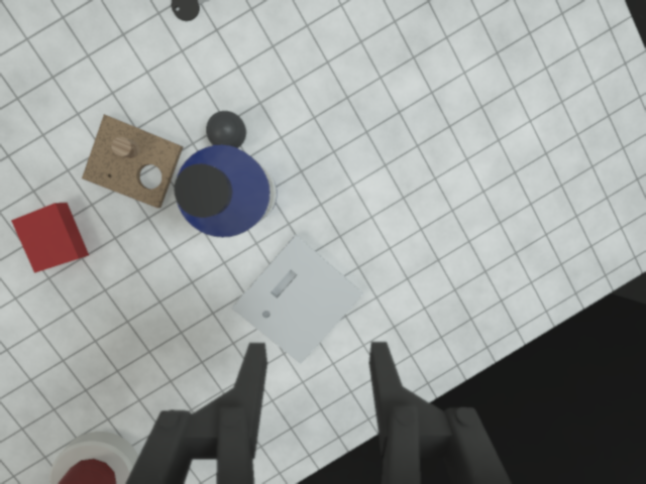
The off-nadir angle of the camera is 8 deg.
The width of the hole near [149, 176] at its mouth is 1 inch.
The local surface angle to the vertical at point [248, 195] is 27 deg.
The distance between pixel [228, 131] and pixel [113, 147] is 4 inches.
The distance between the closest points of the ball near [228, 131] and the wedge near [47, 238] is 6 inches.
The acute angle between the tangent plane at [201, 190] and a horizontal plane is 0 deg.
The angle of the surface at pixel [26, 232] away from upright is 71 deg.
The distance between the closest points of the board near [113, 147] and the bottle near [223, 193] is 2 inches.
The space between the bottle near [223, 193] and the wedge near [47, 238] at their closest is 6 inches.
